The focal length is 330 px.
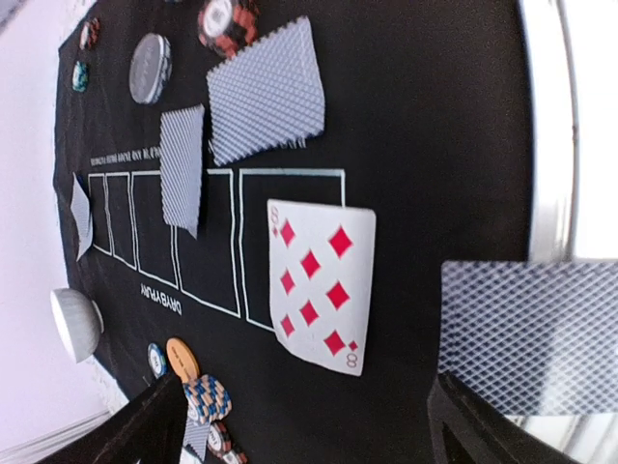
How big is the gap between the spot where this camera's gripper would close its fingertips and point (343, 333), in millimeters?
65

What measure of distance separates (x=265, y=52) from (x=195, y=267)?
0.504ft

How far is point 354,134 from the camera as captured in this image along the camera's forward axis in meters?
0.141

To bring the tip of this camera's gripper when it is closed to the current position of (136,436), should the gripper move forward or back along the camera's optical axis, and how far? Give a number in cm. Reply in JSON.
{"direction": "back", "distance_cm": 3.2}

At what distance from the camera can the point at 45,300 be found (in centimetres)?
53.6

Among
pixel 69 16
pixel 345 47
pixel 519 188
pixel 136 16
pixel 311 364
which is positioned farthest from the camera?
pixel 69 16

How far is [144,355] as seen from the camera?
13.21 inches

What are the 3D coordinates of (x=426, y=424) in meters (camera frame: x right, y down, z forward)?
(0.060, 0.099, 0.138)

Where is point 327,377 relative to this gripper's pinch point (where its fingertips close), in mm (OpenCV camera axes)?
(12, 32, 78)

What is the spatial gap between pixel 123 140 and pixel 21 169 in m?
0.434

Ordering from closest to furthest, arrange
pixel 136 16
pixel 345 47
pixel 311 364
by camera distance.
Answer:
pixel 345 47
pixel 311 364
pixel 136 16

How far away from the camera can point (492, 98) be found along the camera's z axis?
0.342ft

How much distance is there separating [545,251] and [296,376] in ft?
0.499

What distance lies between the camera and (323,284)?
158 millimetres

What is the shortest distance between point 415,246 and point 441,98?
0.062 m

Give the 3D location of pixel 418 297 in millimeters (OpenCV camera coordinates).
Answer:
(49, 30, 135)

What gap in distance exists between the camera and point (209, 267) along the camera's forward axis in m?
0.220

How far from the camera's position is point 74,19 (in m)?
0.392

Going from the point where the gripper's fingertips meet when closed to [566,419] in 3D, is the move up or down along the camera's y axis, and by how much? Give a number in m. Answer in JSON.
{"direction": "down", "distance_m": 0.033}

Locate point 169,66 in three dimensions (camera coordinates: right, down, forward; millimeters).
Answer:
(-106, -125, 219)

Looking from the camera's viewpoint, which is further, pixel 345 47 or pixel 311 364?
pixel 311 364

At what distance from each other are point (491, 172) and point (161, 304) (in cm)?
28.0

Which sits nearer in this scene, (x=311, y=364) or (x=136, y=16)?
(x=311, y=364)

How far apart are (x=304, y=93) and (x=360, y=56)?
0.106ft

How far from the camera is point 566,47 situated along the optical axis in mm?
83

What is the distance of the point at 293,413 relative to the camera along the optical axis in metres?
0.195

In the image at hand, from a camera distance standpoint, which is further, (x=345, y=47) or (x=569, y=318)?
(x=345, y=47)
